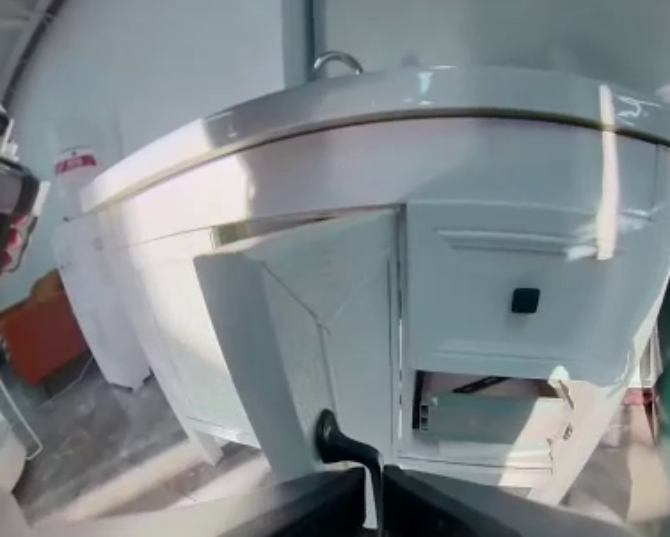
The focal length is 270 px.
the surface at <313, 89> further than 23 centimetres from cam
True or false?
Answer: True.
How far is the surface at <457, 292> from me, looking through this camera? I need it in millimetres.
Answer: About 293 millimetres.
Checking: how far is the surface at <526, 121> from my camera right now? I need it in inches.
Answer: Depth: 8.8 inches.
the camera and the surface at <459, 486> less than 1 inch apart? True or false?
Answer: False.
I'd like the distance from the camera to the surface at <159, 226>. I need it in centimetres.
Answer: Maybe 45.2 centimetres.
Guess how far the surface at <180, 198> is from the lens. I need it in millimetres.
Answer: 417 millimetres or so.
